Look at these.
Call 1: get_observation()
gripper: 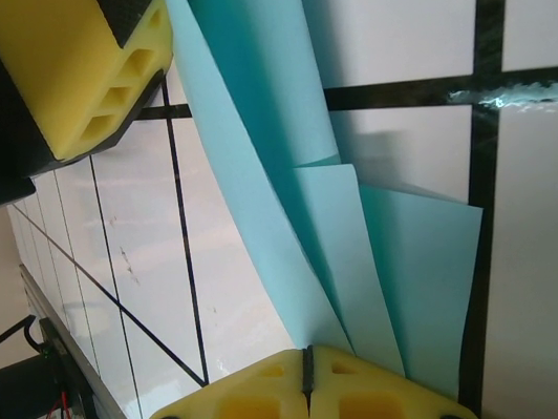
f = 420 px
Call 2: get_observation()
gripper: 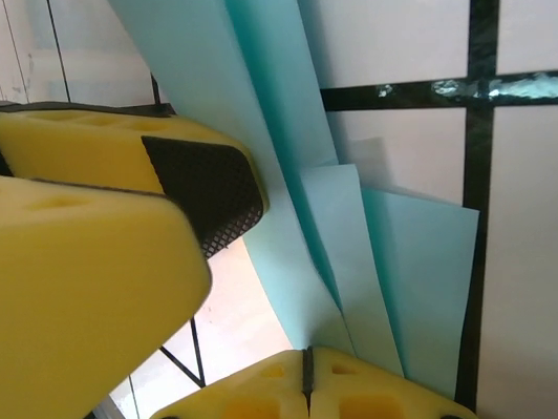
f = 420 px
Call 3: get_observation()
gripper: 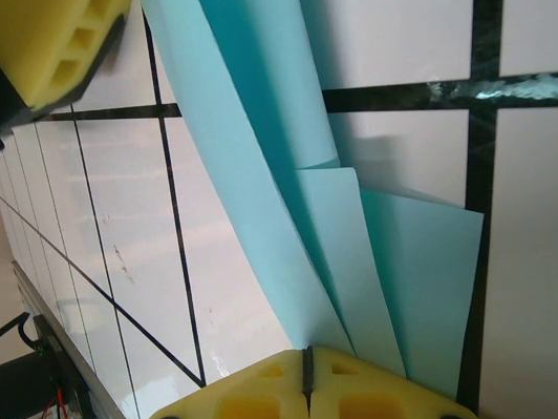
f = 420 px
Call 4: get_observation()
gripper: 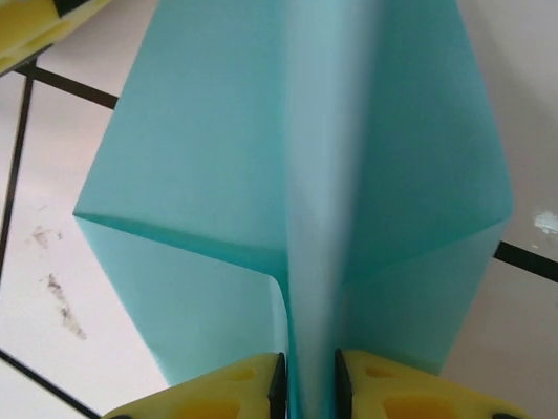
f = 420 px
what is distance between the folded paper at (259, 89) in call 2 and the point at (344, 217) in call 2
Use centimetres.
2.9

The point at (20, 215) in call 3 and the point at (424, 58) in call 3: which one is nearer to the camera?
point at (424, 58) in call 3

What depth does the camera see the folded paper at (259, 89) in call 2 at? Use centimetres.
7.9

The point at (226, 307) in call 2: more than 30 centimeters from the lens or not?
no

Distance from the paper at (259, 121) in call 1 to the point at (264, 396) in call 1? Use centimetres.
5.1

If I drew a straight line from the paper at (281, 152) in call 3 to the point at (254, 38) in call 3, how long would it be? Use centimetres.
2.1

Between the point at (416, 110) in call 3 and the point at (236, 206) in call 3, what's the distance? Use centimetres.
4.8

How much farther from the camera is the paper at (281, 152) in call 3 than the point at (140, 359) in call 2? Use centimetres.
2.6

